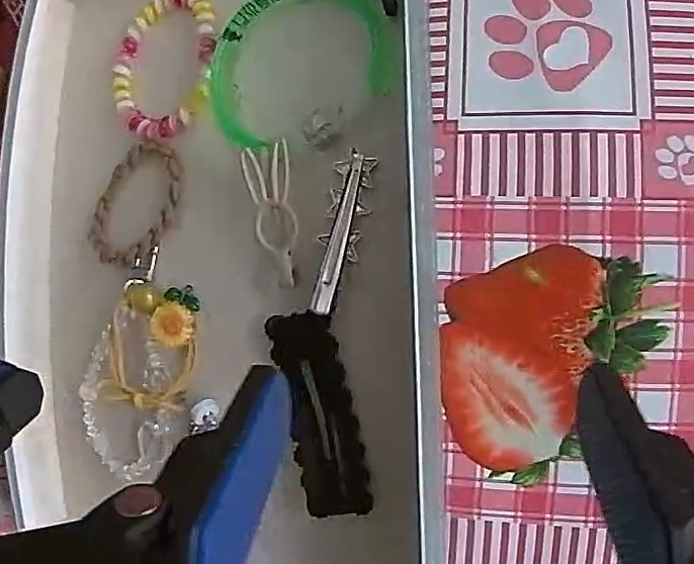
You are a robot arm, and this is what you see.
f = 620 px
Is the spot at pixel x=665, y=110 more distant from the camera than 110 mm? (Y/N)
Y
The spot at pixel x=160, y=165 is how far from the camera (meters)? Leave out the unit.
0.266
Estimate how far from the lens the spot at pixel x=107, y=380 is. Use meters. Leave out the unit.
0.273
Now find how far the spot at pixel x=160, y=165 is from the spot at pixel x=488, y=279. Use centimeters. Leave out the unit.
15.1
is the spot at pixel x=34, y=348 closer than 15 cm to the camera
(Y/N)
N
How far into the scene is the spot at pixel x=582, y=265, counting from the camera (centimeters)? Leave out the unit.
20.6
